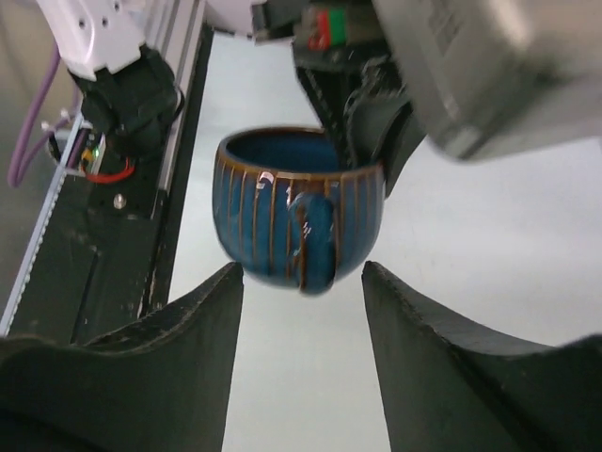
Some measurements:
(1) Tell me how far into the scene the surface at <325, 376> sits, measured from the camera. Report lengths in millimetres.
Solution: 404 millimetres
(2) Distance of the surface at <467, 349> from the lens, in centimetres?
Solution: 6.3 centimetres
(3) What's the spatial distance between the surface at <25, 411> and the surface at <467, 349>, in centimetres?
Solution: 6.3 centimetres
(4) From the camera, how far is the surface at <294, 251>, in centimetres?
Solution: 15.1 centimetres
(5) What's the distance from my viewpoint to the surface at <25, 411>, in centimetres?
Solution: 4.0 centimetres
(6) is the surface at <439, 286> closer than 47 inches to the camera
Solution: Yep
